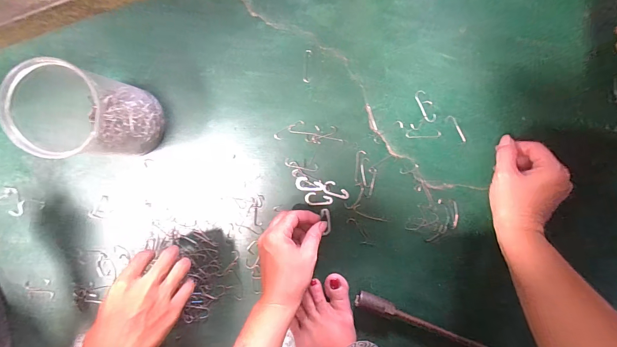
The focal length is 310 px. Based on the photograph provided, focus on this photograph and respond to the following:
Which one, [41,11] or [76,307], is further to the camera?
[76,307]

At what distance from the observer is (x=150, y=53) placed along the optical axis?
445 millimetres

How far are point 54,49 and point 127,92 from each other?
0.154m

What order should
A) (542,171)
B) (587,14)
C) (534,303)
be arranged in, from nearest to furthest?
(534,303) < (542,171) < (587,14)

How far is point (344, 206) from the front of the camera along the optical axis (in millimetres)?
423

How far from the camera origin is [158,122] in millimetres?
423

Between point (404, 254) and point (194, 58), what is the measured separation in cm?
40.0

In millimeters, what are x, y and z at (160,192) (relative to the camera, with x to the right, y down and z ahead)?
(-217, 28, 455)

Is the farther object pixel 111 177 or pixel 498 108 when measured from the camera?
pixel 111 177

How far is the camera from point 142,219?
45.9 cm

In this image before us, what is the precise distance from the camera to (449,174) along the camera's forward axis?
1.349 ft

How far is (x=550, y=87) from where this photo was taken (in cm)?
40.6

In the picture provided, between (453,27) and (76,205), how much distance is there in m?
0.590

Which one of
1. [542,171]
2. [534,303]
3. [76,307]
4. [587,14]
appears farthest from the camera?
[76,307]

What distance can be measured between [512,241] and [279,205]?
0.274 m

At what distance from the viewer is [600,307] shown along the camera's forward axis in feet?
0.829

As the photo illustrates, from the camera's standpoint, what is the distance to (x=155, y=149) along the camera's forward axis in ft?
1.446

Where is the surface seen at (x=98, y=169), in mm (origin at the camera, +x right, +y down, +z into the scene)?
(-308, -6, 453)

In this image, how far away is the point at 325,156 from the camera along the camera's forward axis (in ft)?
1.384

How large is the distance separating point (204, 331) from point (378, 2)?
524 mm

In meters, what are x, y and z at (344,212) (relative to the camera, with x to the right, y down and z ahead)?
(0.050, 0.053, 0.424)

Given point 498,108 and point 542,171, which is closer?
point 542,171

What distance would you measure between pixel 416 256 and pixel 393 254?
0.030 m
